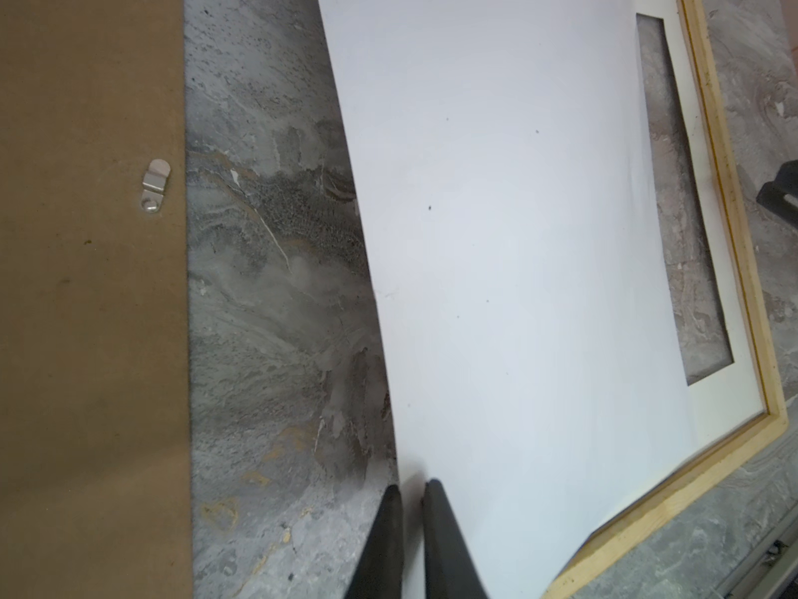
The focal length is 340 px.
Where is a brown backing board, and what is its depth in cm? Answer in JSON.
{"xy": [69, 425], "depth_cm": 13.1}
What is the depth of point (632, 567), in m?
0.24
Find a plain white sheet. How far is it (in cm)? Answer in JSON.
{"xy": [494, 101], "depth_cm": 14.9}
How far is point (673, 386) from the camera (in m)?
0.27
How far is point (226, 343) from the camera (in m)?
0.16
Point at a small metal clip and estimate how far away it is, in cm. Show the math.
Location: (158, 171)
Endpoints: (147, 212), (160, 159)
Size in pixels = √((160 - 147)² + (212 - 159)²) = 55 px
Real size ≈ 2.3 cm
Depth = focal length · real size / size in pixels = 340 · 2.3 / 55 = 14.2 cm
